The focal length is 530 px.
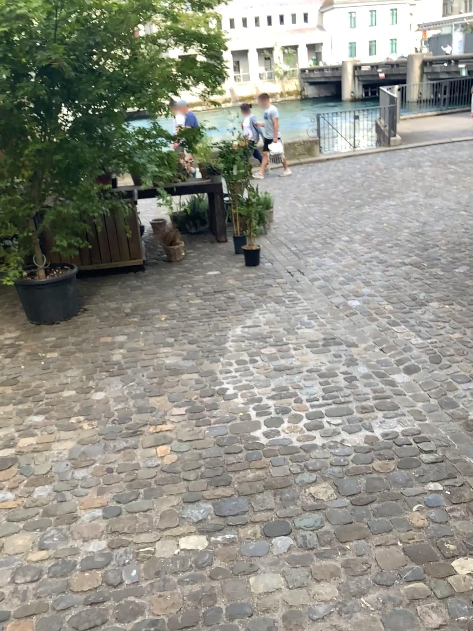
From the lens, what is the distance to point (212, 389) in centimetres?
319

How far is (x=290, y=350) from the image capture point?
11.9 feet

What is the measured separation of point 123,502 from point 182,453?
0.41m

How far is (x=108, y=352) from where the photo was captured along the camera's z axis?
3.80 meters

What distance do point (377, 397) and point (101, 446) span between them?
5.00 ft

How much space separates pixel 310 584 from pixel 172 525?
596 mm

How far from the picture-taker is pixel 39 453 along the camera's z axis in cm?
266

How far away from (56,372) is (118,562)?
6.06 ft

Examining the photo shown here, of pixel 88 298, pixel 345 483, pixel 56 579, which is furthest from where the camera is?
pixel 88 298

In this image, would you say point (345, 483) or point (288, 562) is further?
point (345, 483)

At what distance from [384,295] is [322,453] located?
2.27m

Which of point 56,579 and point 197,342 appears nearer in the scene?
point 56,579

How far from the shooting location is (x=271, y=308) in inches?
174

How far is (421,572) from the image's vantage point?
1.84m

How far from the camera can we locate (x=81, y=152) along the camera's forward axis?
3893mm

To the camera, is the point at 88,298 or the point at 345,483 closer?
the point at 345,483

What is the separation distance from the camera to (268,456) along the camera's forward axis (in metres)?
2.52

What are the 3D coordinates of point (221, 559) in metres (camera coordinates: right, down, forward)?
(-0.05, 0.92, 1.93)

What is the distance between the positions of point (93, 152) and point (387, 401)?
273 cm

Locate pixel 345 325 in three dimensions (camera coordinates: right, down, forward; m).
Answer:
(0.82, 0.13, 3.96)

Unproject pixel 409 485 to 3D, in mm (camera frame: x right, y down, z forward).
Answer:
(744, 758, 2258)

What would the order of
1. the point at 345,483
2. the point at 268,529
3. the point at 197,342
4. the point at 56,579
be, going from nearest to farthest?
the point at 56,579 < the point at 268,529 < the point at 345,483 < the point at 197,342

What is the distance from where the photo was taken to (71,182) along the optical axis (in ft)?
13.6
